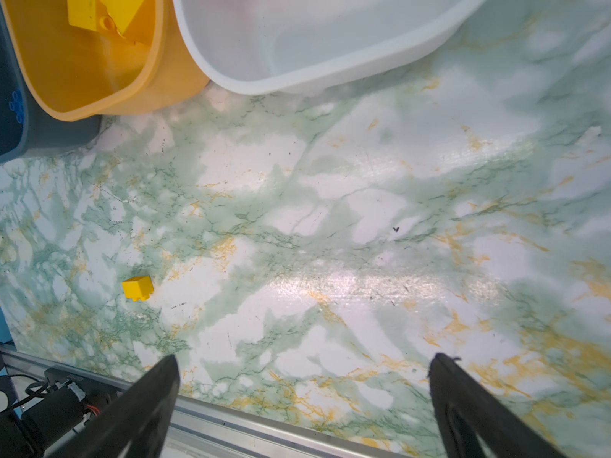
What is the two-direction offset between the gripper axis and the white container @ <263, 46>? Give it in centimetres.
left 2.5 centimeters, then up 11.1 centimeters

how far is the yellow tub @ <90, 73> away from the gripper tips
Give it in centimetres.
30.5 centimeters

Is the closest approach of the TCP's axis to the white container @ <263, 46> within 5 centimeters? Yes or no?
no

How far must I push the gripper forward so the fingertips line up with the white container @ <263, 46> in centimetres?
15.9 centimeters

